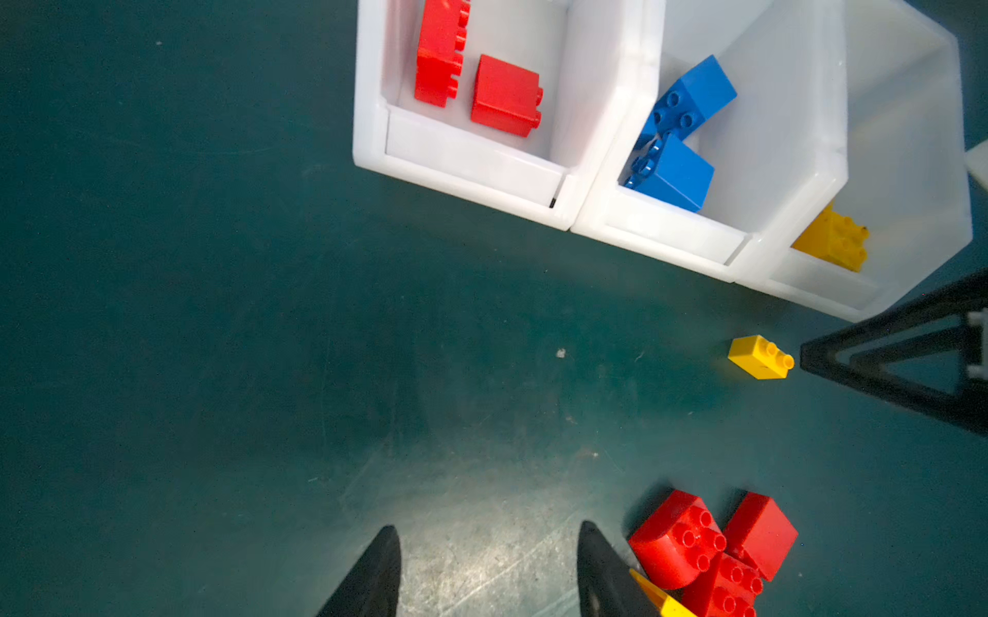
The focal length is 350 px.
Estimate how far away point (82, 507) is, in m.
0.15
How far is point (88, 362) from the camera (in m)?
0.16
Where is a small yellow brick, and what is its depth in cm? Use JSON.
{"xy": [664, 596], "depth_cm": 18.5}
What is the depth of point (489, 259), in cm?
21.0
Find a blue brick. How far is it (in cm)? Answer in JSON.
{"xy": [670, 174], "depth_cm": 20.8}
